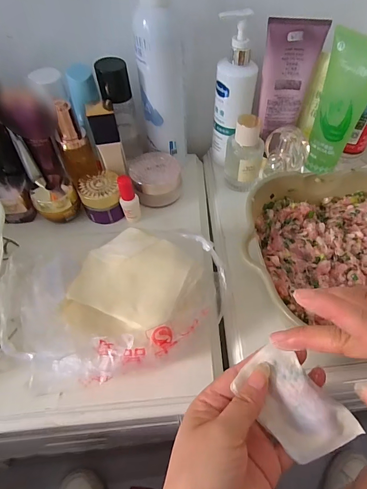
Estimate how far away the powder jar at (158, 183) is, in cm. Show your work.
Edge pixels: (155, 151), (155, 207)
True size: about 7.7 cm
Size in the image = 207 - 151 = 56 px
Focal length: about 330 px
Depth = focal length * true size / size in the image = 330 * 7.7 / 56 = 45.4 cm
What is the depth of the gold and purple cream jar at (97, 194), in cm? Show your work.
Edge pixels: (102, 170), (103, 224)
True size: about 7.1 cm
Size in the image = sqrt((103 - 102)^2 + (224 - 170)^2) = 54 px
Depth = focal length * true size / size in the image = 330 * 7.1 / 54 = 43.4 cm
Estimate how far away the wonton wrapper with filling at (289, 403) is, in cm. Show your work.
Edge pixels: (250, 358), (334, 450)
True size: about 9.0 cm
Size in the image = sqrt((334 - 250)^2 + (450 - 358)^2) = 125 px
Depth = focal length * true size / size in the image = 330 * 9.0 / 125 = 23.8 cm
